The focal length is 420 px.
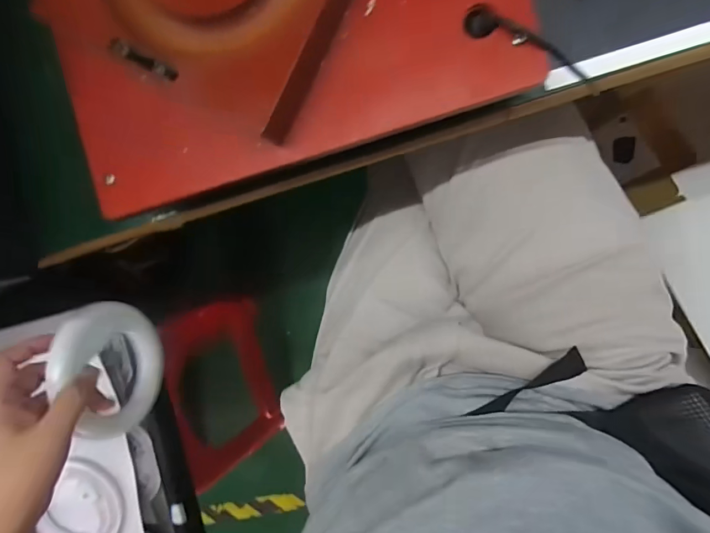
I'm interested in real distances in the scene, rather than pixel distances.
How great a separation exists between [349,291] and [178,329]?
66.7cm

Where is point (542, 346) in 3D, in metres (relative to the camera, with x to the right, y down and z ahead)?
(0.165, 0.070, 0.367)

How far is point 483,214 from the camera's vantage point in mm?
372

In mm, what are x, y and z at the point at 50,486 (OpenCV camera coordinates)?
(-244, 176, 334)

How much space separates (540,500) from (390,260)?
24.1 centimetres

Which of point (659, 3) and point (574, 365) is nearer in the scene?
point (659, 3)

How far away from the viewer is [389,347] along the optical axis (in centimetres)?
39.9

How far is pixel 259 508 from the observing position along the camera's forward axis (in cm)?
113.0

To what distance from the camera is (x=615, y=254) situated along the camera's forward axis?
0.347m

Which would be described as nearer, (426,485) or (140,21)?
(140,21)

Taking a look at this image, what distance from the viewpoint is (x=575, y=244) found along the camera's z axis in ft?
1.162

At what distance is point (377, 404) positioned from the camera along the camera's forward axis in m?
0.398

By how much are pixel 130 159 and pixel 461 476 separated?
306mm

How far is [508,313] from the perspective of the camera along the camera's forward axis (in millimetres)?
379

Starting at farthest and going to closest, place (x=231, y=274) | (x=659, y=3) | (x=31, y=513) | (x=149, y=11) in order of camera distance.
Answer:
(x=231, y=274)
(x=31, y=513)
(x=659, y=3)
(x=149, y=11)

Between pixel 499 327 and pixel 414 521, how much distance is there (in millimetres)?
181

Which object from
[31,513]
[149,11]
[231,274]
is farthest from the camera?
[231,274]

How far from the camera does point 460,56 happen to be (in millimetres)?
232

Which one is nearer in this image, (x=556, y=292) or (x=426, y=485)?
(x=426, y=485)

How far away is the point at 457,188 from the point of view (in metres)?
0.370

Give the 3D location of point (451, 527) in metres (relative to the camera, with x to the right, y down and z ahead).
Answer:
(0.063, 0.171, 0.273)

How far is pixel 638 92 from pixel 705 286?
400 mm

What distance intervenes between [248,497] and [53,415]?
95.0 centimetres
